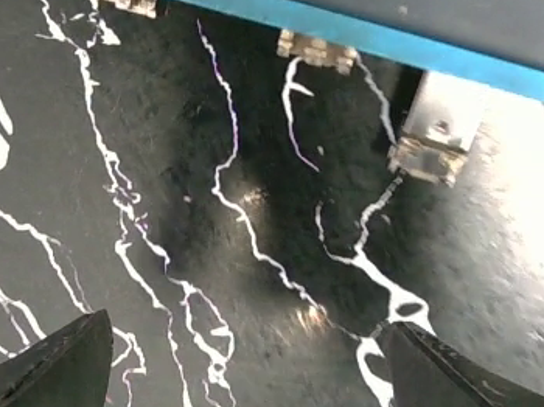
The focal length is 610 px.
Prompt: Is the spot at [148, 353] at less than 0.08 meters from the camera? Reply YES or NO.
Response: NO

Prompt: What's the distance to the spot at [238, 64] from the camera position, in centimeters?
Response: ~15.0 centimeters

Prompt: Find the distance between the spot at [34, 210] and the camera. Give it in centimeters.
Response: ~16.8 centimeters

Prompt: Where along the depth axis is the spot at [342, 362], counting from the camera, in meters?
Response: ~0.168 meters

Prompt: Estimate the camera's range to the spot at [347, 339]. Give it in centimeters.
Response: ~16.6 centimeters

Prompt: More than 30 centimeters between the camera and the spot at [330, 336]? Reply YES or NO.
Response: NO

